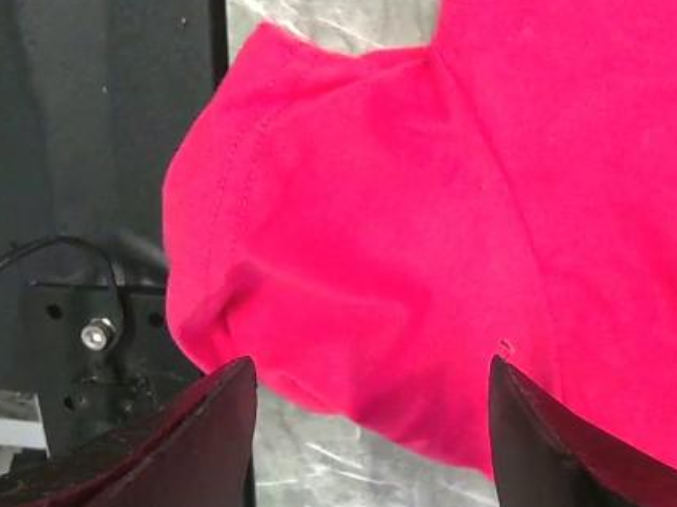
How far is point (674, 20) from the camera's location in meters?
0.18

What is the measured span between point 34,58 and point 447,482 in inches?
8.45

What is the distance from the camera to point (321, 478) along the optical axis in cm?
25.9

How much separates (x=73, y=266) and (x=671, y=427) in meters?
0.23

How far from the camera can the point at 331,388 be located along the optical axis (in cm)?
22.7

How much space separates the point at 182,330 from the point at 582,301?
0.13 meters

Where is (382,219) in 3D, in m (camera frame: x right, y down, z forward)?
(0.014, -0.011, 0.205)

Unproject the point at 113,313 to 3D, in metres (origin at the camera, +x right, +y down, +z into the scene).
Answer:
(-0.084, 0.023, 0.244)

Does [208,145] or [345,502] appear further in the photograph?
[345,502]

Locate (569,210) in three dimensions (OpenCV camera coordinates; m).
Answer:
(0.074, -0.014, 0.199)

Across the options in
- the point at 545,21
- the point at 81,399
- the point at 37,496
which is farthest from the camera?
the point at 81,399

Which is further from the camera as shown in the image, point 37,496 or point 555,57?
point 555,57

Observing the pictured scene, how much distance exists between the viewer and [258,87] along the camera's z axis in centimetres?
19.3

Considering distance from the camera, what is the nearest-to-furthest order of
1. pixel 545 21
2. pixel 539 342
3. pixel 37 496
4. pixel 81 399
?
pixel 37 496 < pixel 545 21 < pixel 539 342 < pixel 81 399

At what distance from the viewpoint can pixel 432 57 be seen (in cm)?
18.9

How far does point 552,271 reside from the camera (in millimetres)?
206

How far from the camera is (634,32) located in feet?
0.59

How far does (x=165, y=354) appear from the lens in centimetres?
24.6

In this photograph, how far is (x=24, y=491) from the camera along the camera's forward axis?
76mm

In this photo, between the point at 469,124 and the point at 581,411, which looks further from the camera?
the point at 581,411

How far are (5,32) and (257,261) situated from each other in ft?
0.38

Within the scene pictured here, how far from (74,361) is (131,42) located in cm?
12.3

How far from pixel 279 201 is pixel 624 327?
0.398 feet
